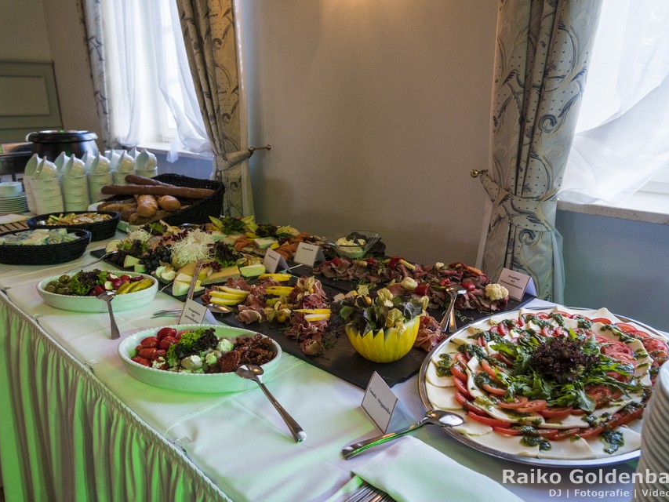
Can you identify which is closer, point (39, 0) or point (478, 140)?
point (478, 140)

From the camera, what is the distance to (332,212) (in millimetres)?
2145

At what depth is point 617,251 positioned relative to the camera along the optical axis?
1399 mm

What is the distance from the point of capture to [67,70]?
414 cm

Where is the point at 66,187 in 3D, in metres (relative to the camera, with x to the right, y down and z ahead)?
(-1.20, -0.29, 2.12)

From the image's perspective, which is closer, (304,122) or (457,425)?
(457,425)

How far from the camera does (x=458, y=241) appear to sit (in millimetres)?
1717

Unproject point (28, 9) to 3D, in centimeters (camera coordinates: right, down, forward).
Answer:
(-268, -212, 416)

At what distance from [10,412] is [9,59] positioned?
12.9 feet

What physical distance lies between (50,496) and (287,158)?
1.58 m

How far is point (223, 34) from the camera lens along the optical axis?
2.15 m

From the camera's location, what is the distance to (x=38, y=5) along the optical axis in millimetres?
4223

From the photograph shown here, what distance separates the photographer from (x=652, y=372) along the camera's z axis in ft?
2.67

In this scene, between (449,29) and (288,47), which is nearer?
(449,29)

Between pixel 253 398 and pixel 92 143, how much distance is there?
2262 millimetres

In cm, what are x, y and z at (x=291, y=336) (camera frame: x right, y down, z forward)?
(-10, 19, 106)

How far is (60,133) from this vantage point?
2.47m

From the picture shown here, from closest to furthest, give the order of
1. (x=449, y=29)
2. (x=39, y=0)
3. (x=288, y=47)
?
1. (x=449, y=29)
2. (x=288, y=47)
3. (x=39, y=0)

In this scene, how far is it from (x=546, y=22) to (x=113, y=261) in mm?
1454

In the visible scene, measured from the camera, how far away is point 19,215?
209cm

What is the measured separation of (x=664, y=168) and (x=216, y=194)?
1.59 m

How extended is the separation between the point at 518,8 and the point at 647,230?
70 centimetres

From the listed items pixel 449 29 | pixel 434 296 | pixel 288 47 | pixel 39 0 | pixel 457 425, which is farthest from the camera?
pixel 39 0
